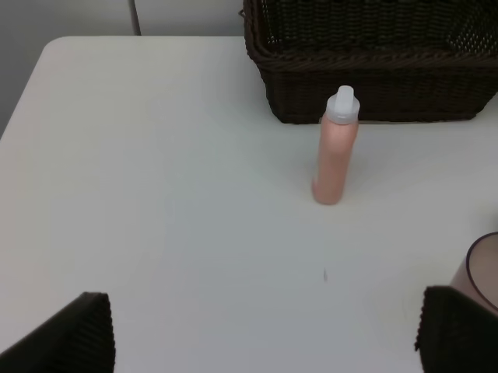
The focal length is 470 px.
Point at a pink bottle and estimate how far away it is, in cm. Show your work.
Location: (337, 152)
Edges: (319, 142), (352, 147)
Size in pixels = √((352 - 319)² + (147 - 142)²) = 33 px
True size ≈ 2.9 cm
Depth = focal length · true size / size in pixels = 470 · 2.9 / 33 = 41.3 cm
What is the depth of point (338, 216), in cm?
45.7
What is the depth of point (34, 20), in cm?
67.5
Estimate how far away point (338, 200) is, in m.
0.465
